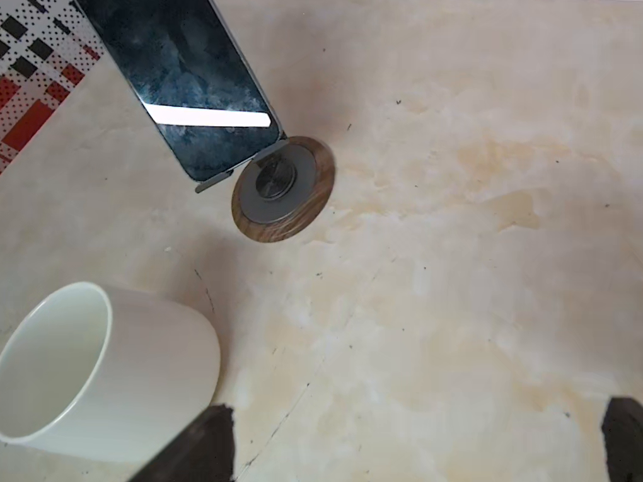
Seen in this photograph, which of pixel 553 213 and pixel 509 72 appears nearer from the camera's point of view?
pixel 553 213

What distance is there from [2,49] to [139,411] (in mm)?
564

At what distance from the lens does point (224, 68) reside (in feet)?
0.963

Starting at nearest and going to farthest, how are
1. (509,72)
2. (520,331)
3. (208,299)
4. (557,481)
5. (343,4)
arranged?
(557,481)
(520,331)
(509,72)
(208,299)
(343,4)

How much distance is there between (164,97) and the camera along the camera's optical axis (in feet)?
0.990

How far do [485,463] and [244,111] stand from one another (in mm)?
251

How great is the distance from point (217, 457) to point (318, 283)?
0.221 m

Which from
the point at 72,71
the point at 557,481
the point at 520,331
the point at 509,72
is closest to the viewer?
the point at 557,481

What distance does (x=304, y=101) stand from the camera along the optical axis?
412 millimetres

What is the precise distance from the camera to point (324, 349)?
298mm

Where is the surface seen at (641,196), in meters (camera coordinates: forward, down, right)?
(0.229, -0.025, 0.200)

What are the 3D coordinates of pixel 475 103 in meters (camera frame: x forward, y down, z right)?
(0.316, -0.104, 0.124)

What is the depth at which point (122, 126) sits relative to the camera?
1.755 feet

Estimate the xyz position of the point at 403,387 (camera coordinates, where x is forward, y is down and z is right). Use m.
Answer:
(0.262, 0.083, 0.052)

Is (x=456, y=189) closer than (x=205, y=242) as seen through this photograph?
Yes

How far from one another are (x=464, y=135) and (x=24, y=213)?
48.3 cm

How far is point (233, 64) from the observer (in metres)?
0.292

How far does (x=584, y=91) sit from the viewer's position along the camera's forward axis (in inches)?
10.77

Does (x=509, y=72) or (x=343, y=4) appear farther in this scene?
(x=343, y=4)

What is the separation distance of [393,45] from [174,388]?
314mm

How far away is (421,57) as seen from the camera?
364 mm

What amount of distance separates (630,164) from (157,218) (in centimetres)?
40.1

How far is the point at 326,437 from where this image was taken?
0.899 ft
